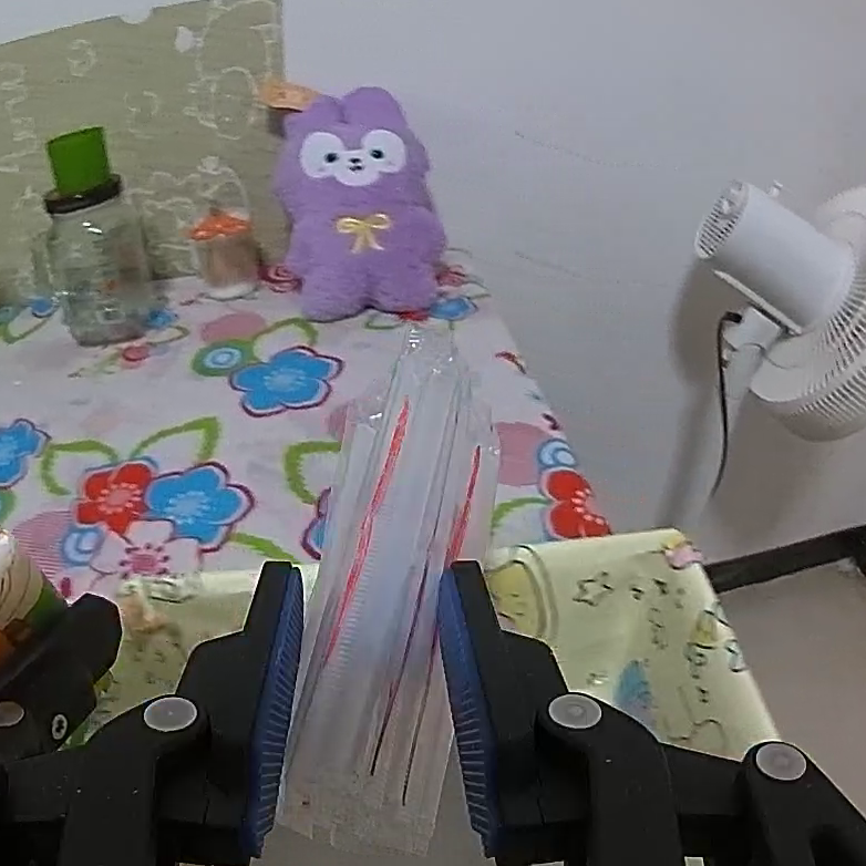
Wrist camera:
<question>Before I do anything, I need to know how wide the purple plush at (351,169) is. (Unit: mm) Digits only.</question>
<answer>122</answer>
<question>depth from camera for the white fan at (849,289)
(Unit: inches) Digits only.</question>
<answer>21.3</answer>
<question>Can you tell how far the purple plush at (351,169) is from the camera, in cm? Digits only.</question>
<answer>55.8</answer>
